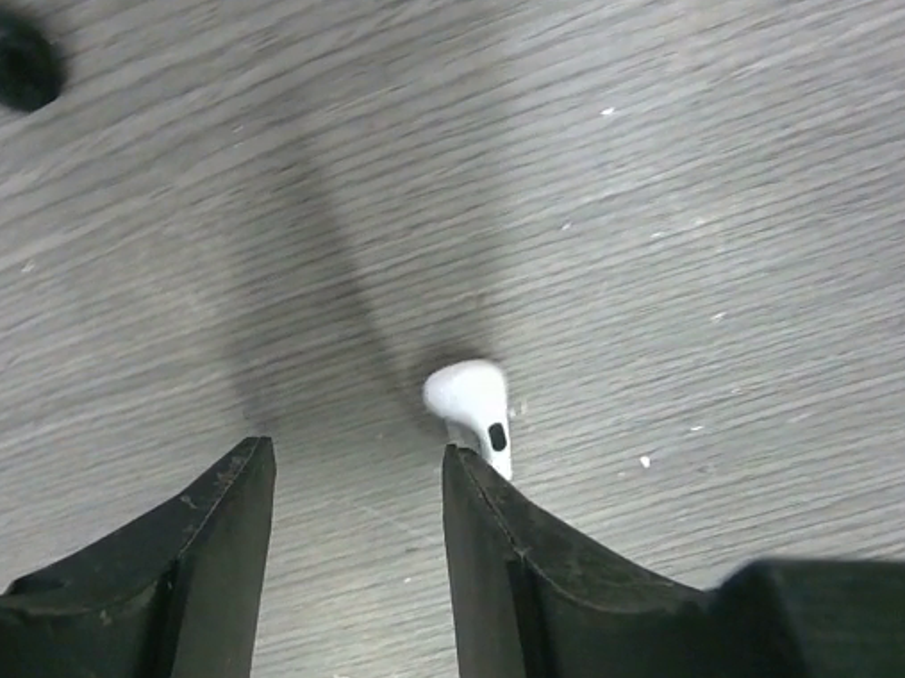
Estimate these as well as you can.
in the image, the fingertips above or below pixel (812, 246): below
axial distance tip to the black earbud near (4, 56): 27 millimetres
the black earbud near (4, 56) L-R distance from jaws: left: 55 millimetres
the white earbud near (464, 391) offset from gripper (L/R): right: 23 millimetres
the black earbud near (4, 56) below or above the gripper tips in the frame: above
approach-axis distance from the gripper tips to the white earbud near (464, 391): 8 millimetres
